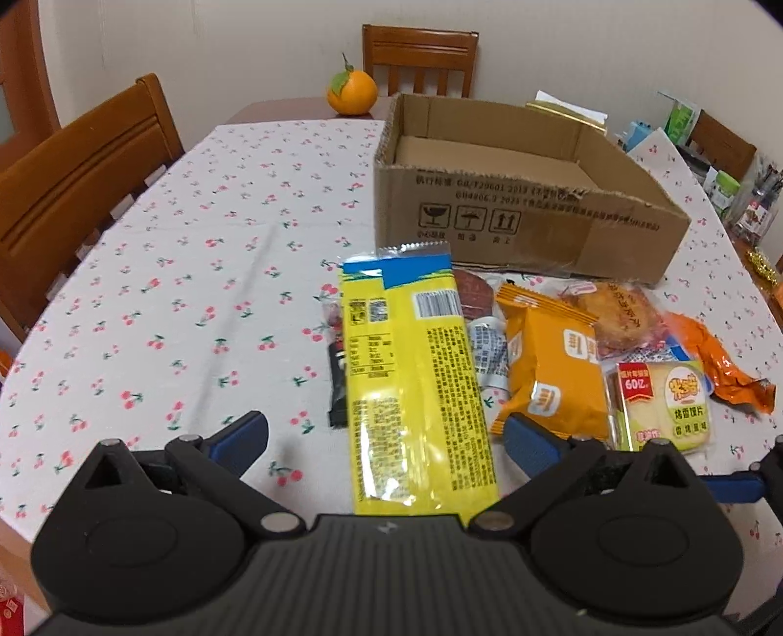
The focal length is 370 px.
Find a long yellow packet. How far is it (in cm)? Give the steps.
Location: (416, 382)
Edge pixels: (347, 390), (477, 379)
Size in pixels = √((477 - 347)² + (390 - 379)²) = 130 px
True size ≈ 6.2 cm
Depth = focal length · true size / size in pixels = 370 · 6.2 / 130 = 17.6 cm
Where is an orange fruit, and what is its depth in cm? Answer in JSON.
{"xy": [351, 93], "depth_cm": 46.7}
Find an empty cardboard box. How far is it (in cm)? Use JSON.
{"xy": [529, 215], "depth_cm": 22.1}
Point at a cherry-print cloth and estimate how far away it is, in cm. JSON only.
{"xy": [172, 294], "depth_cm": 23.9}
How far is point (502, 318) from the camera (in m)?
0.226
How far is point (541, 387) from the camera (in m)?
0.154
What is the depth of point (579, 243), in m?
0.234
